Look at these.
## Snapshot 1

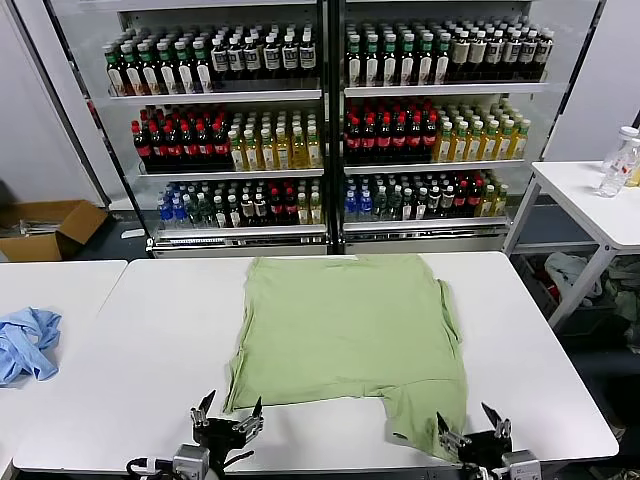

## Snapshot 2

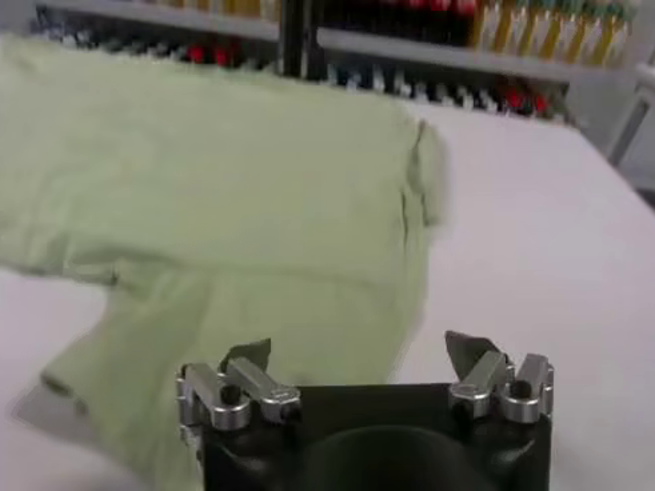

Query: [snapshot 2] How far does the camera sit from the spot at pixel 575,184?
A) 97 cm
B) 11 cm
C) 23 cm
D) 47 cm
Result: D
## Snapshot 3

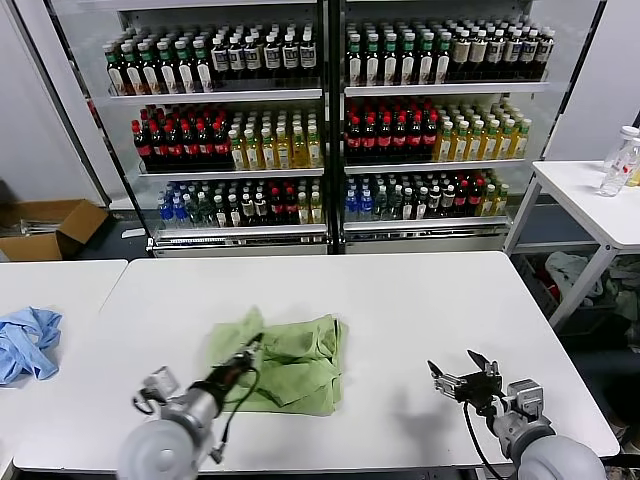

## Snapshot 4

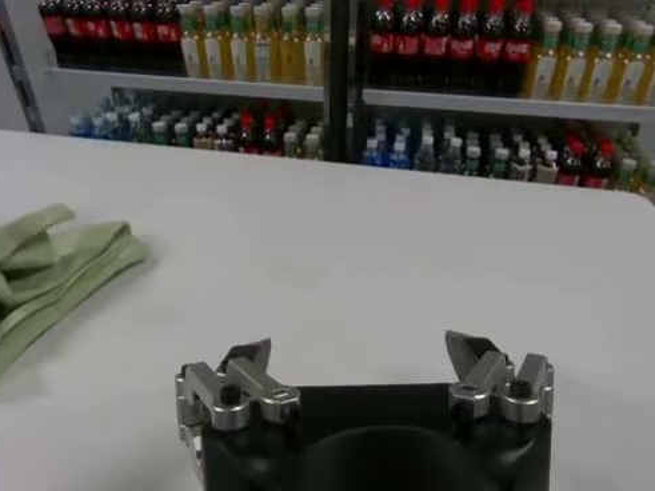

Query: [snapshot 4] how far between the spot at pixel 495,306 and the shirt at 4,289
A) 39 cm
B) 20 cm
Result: A
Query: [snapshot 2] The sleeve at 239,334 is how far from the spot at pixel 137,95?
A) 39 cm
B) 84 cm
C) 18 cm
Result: A
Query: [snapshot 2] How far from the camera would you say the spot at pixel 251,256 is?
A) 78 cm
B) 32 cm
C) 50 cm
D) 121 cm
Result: B
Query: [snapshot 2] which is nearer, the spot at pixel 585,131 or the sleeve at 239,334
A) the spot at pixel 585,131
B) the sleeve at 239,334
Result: B
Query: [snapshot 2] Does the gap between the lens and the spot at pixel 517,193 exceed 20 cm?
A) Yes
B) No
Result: A
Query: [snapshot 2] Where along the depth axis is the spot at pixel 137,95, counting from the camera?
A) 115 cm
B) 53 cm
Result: B
